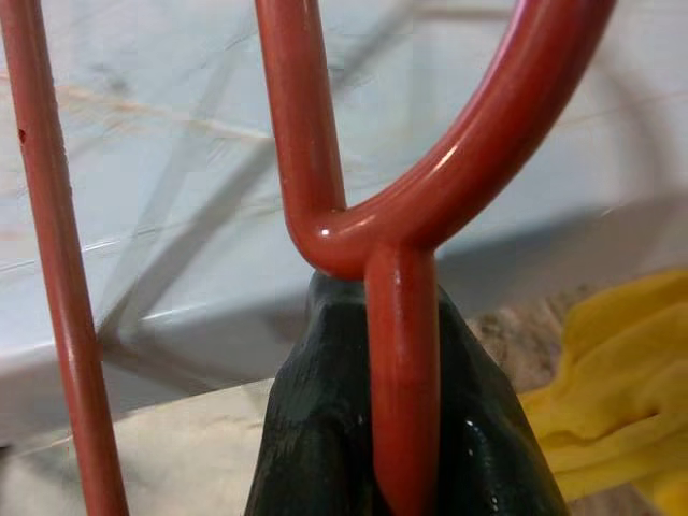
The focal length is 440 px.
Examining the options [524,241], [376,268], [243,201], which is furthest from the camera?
[243,201]

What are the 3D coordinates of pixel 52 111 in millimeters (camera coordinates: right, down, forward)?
(-78, -38, 113)

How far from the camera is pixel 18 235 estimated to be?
0.427ft

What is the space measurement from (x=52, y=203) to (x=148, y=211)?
2.4 cm

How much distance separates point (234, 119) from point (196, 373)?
0.259 feet

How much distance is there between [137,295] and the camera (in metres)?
0.114

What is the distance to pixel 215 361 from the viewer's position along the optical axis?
0.396ft

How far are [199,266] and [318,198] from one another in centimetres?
6.8

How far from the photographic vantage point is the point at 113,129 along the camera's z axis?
0.474ft

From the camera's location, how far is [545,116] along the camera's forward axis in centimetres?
5.4

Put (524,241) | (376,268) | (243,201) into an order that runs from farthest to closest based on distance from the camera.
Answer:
(243,201)
(524,241)
(376,268)

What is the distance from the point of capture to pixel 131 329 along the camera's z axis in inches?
4.33

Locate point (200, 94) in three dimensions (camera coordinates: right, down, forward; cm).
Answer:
(-5.0, -5.6, 14.8)

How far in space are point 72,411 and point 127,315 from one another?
0.025 m

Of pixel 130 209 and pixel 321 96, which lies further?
pixel 130 209

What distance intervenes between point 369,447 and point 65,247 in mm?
92

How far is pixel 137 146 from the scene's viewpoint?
139 mm

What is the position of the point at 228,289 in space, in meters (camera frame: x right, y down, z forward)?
(-0.031, 0.008, 0.112)

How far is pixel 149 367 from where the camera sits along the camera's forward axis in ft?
0.384

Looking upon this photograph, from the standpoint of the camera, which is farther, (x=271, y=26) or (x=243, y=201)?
(x=243, y=201)

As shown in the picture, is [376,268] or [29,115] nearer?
[376,268]

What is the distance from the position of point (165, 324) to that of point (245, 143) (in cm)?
5.9

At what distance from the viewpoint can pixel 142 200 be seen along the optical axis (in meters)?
0.128
